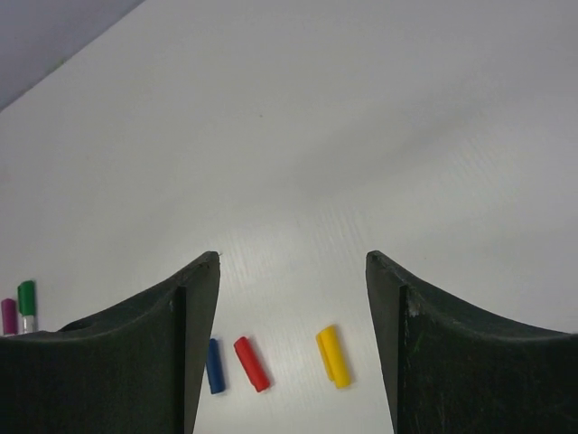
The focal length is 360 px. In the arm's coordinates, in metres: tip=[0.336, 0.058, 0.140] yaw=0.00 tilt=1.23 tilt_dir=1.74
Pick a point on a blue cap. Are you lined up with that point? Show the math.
Blue cap: at (213, 359)
Where the gripper would land if it went straight down: (366, 288)
Error right in the image: about -0.127 m
Error up in the image: about -0.051 m
Image right, in the arm's axes = (cos(yaw), sin(yaw)) = (cos(0.00), sin(0.00)) = (1.000, 0.000)
Image up, in the arm's axes = (-sin(yaw), cos(yaw)) = (0.000, 1.000)
Move = error right * image right + error up * image up = -0.127 * (1.000, 0.000) + (-0.051) * (0.000, 1.000) = (-0.127, -0.051) m
Target = tip + move = (0.336, 0.058) + (-0.127, -0.051) = (0.209, 0.007) m
Distance to move = sqrt((-0.127)^2 + (-0.051)^2) = 0.137 m
Lined up (within 0.02 m)? 0.137 >= 0.02, so no
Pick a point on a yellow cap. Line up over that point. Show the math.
Yellow cap: at (328, 341)
Where the gripper would land if it went straight down: (366, 288)
Error right in the image: about -0.029 m
Error up in the image: about -0.036 m
Image right, in the arm's axes = (cos(yaw), sin(yaw)) = (cos(0.00), sin(0.00)) = (1.000, 0.000)
Image up, in the arm's axes = (-sin(yaw), cos(yaw)) = (0.000, 1.000)
Move = error right * image right + error up * image up = -0.029 * (1.000, 0.000) + (-0.036) * (0.000, 1.000) = (-0.029, -0.036) m
Target = tip + move = (0.336, 0.058) + (-0.029, -0.036) = (0.307, 0.022) m
Distance to move = sqrt((-0.029)^2 + (-0.036)^2) = 0.046 m
Already lined up (within 0.02 m)? 0.046 >= 0.02, so no
